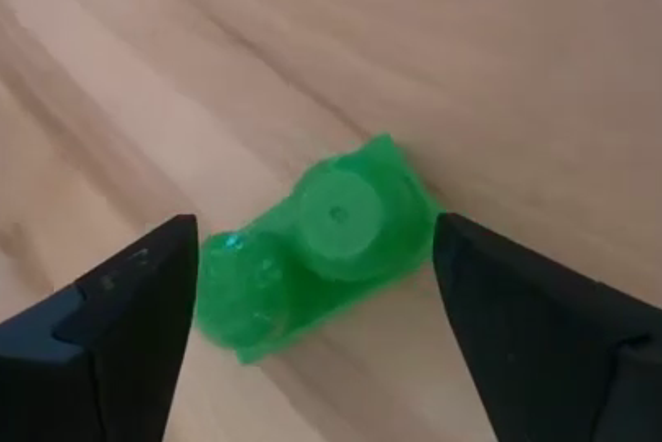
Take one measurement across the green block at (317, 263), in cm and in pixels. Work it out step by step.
Real size ~ 2.9 cm
Endpoints: (281, 202), (344, 307)
Apparent size = sqrt((344 - 281)**2 + (307 - 202)**2) = 122 px
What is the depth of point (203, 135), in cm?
17.0
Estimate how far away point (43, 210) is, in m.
0.196
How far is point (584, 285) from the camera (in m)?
0.073
